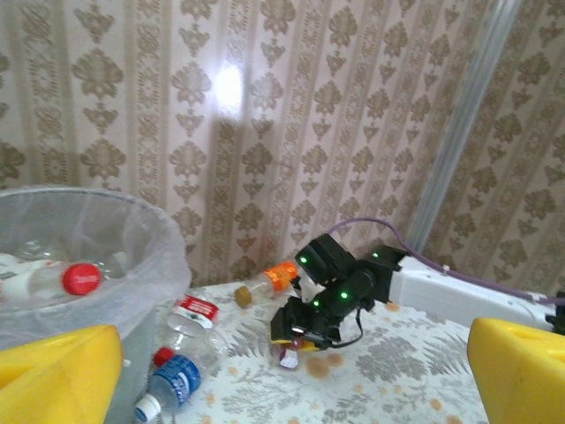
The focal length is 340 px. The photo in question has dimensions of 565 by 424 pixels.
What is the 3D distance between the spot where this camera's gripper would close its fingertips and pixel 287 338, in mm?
521

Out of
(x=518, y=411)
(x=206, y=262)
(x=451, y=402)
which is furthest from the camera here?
(x=206, y=262)

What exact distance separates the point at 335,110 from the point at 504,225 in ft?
1.69

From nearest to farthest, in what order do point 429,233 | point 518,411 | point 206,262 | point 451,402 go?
point 518,411
point 451,402
point 206,262
point 429,233

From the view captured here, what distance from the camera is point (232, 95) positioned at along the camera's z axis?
625 mm

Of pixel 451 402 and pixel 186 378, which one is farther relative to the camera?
pixel 451 402

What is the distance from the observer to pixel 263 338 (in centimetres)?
66.8

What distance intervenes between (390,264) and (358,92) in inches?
16.91

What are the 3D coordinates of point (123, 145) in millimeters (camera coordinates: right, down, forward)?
(-275, -114, 579)

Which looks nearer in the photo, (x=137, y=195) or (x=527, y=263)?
(x=137, y=195)

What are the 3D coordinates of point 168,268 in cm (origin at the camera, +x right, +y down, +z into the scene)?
(-13.0, 6.1, 37.9)

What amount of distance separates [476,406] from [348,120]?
1.997 feet

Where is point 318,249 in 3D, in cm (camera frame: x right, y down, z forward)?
(5.1, 5.8, 54.0)

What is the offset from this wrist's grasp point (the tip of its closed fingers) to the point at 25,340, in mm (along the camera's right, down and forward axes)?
(-222, 74, 194)

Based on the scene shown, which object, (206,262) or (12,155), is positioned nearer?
(12,155)

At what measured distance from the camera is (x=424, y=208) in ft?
3.36

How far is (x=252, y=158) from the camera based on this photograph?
70.4 centimetres

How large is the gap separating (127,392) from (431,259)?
0.89 metres

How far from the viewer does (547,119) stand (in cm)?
75.0

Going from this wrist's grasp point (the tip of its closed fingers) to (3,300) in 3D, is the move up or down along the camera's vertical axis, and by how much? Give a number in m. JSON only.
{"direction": "down", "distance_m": 0.052}

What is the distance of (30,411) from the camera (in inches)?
2.49

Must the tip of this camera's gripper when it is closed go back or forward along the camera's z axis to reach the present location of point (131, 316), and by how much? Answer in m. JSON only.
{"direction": "forward", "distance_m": 0.248}

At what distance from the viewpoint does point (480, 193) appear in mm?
895

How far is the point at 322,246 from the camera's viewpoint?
1.756 ft

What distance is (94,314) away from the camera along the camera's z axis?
31.6 cm

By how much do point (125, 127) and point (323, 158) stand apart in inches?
16.32

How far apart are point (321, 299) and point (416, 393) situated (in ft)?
0.85
